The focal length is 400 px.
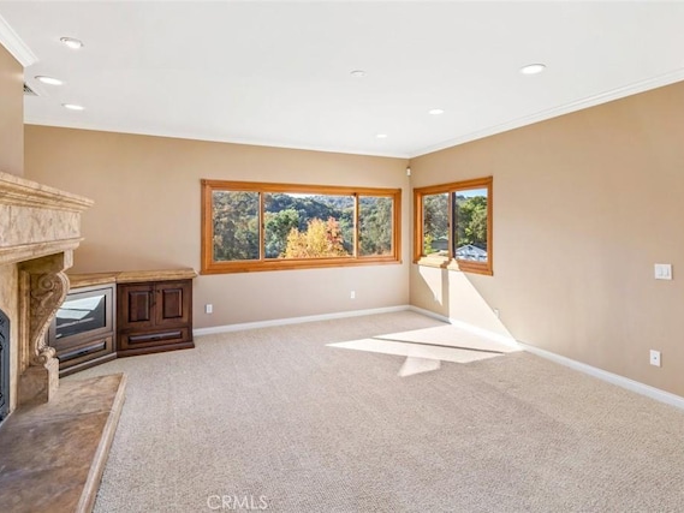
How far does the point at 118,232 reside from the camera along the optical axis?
4.86 m

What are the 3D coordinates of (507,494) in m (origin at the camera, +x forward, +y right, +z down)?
(2.06, 0.88, 1.25)

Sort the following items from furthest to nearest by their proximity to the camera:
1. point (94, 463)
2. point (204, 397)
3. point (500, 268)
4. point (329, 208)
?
point (329, 208), point (500, 268), point (204, 397), point (94, 463)

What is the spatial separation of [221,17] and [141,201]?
10.7 ft

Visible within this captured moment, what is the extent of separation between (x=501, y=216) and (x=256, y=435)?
3618 mm

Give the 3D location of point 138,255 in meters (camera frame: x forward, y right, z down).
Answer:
(4.96, -2.47, -0.01)

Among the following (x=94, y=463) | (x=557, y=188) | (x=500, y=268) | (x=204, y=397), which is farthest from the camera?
(x=500, y=268)

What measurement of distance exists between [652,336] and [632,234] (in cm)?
87

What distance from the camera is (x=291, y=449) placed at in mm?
2535

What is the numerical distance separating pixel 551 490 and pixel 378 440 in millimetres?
1034

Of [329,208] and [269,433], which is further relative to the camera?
[329,208]

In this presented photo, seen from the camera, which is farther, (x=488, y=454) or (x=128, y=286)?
(x=128, y=286)

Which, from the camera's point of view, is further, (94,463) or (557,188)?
(557,188)

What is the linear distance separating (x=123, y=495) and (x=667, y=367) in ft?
12.8

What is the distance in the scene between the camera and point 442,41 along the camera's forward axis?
99.7 inches

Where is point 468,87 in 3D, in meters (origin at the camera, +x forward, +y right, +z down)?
(3.36, 1.08, -1.45)

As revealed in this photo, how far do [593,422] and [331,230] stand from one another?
13.7 feet

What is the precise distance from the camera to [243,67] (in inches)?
117

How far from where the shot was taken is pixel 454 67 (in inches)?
116

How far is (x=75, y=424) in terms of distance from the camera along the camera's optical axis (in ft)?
8.33

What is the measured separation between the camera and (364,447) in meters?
2.54

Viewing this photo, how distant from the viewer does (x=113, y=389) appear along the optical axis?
3.06 m

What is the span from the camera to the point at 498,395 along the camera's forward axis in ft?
10.7
